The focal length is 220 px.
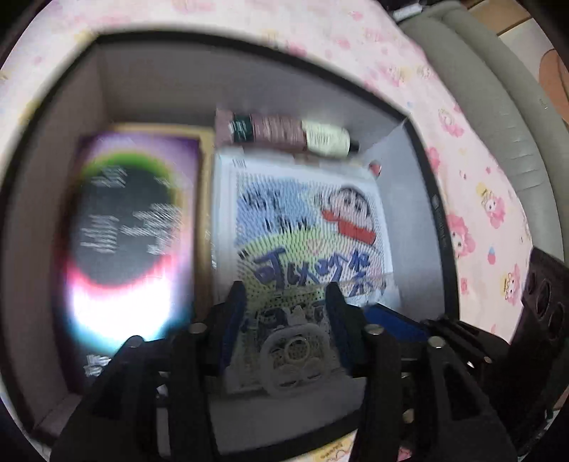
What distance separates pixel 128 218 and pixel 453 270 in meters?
0.27

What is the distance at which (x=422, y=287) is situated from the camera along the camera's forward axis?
188 mm

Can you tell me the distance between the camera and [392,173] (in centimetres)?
23.5

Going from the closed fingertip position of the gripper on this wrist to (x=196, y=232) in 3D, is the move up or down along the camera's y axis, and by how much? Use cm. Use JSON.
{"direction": "up", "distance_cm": 3.4}

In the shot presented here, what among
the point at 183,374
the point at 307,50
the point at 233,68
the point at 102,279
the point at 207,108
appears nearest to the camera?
the point at 183,374

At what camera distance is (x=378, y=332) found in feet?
0.23

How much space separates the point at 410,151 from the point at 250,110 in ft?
0.60

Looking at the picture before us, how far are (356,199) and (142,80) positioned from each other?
238 millimetres

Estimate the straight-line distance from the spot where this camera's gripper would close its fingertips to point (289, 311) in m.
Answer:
0.03

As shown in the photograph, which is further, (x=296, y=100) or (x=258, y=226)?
(x=296, y=100)

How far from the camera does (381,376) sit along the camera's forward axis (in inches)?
1.99

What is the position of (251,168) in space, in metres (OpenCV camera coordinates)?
(-0.025, -0.051, 0.170)

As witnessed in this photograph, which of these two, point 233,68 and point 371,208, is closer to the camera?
point 233,68

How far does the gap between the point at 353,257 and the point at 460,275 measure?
0.963 ft

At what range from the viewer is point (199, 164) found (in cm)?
14.9

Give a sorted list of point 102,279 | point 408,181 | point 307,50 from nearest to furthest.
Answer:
point 102,279
point 408,181
point 307,50

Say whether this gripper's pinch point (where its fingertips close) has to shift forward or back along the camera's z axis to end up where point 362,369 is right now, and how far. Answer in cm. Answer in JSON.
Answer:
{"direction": "back", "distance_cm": 6.9}

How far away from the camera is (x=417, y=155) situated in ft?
0.65

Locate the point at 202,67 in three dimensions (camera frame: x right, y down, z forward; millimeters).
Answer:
(-69, -140, 138)

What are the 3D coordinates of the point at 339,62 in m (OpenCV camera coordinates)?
(0.111, -0.340, 0.329)

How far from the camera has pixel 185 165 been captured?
14.2 centimetres

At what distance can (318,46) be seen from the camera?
1.045 ft

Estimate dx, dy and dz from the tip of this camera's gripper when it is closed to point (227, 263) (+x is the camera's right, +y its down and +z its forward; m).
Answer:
(-0.038, -0.013, 0.014)

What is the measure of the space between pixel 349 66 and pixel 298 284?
0.43m

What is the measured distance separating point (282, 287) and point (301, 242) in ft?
0.13

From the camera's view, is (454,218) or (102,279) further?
(454,218)

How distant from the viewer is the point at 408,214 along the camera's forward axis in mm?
212
